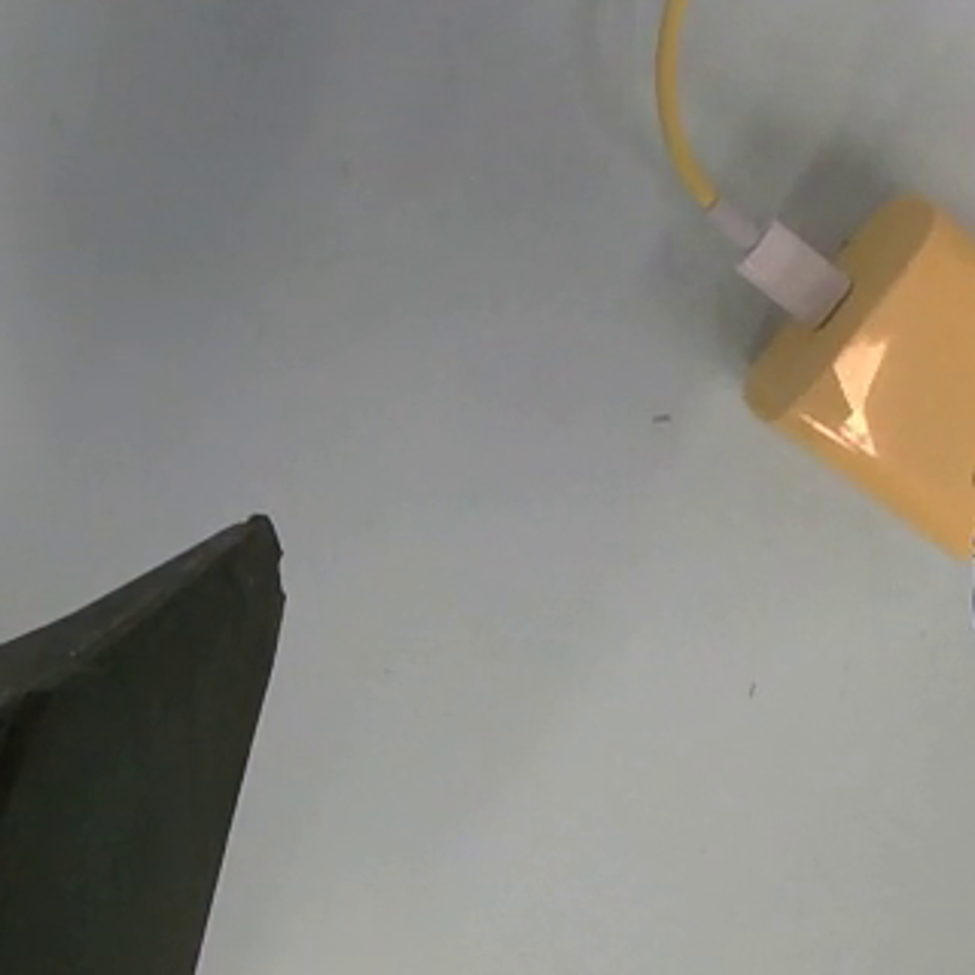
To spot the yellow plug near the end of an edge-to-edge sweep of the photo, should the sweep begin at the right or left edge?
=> left
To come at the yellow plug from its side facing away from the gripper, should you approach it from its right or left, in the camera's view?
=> right
